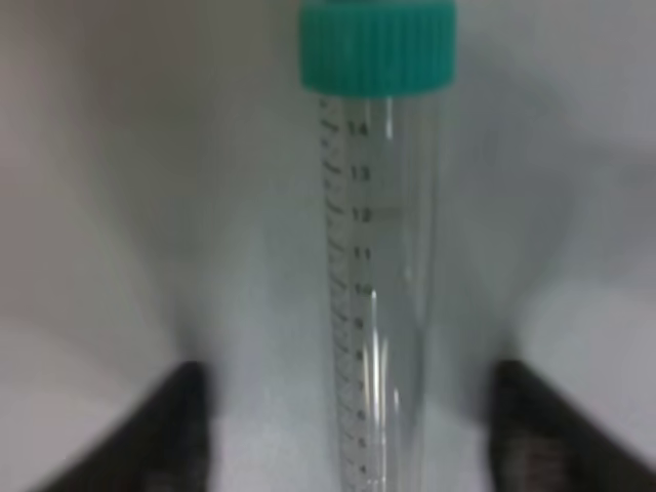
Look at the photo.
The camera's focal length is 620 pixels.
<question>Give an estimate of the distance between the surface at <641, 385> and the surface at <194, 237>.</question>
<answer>It's about 9.9 centimetres.</answer>
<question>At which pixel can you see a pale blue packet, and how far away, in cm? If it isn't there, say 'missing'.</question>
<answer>missing</answer>
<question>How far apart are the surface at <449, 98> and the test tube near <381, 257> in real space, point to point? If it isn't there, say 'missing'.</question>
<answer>About 3.2 centimetres.</answer>
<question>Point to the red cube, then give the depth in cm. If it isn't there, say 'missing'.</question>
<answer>missing</answer>
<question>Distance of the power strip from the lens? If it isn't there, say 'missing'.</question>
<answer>missing</answer>
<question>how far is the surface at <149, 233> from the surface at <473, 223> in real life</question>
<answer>Roughly 6.4 centimetres in a straight line.</answer>
